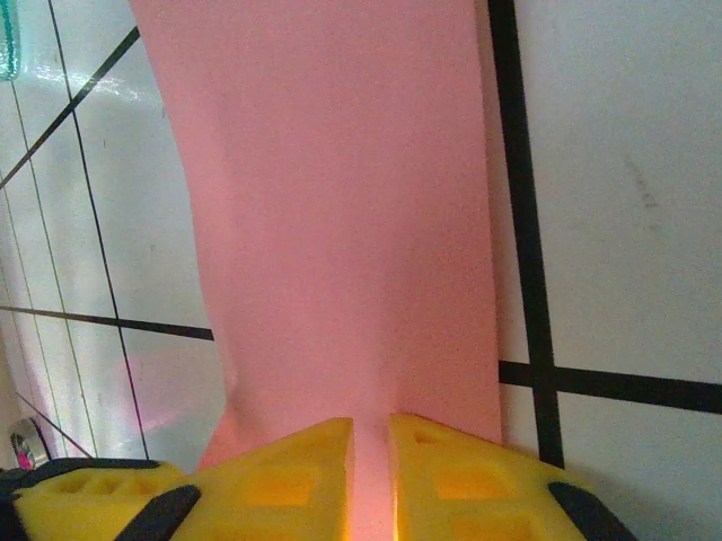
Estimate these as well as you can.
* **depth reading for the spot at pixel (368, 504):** 0.106 m.
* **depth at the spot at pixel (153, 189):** 0.155 m.
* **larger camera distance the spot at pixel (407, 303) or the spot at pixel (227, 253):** The spot at pixel (227, 253).
